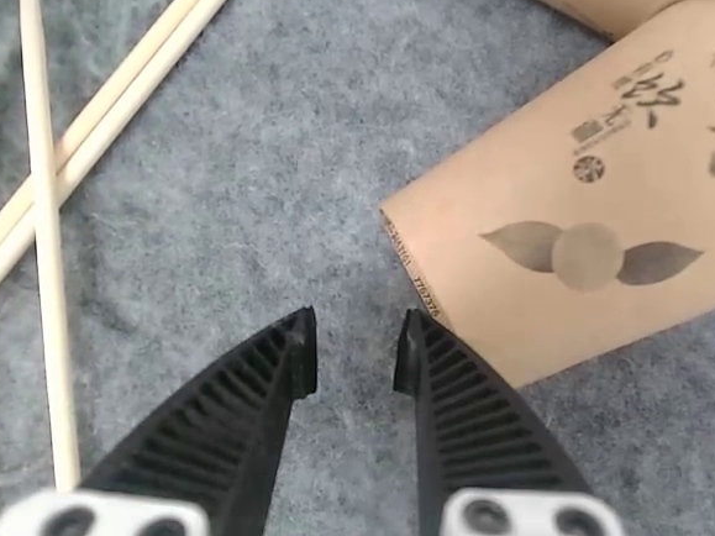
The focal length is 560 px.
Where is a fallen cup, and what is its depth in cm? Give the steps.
Pixel: (569, 264)
Edges: (543, 95), (694, 315)
Apparent span = √((694 − 543)² + (315 − 95)²) = 267 px
Physical span ≈ 5.6 cm
Distance from the camera = focal length × physical span / apparent span = 560 × 5.6 / 267 = 11.7 cm
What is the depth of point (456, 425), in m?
0.090
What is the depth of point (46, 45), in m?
0.166
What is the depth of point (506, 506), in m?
0.071
